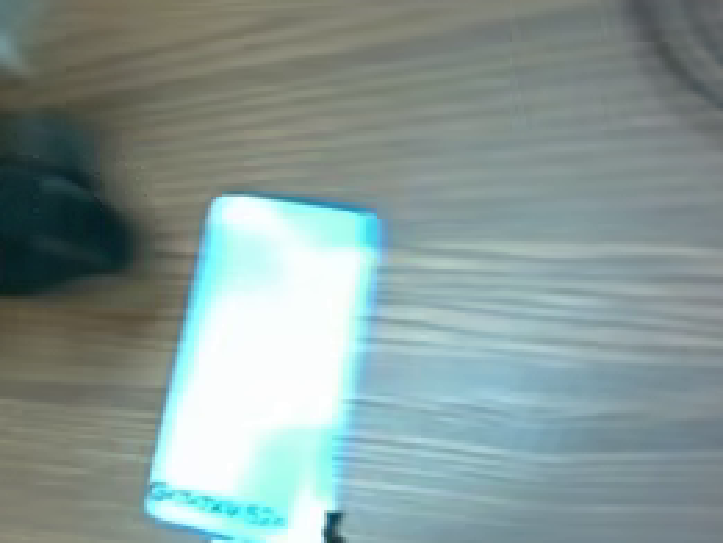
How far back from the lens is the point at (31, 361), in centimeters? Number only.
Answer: 42.4
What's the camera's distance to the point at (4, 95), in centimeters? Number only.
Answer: 46.3
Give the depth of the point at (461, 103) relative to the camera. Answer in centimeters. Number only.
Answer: 44.5
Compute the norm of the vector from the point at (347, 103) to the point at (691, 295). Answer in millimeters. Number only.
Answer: 171
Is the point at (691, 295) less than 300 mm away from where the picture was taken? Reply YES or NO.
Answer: NO
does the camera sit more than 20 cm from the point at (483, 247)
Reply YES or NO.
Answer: YES
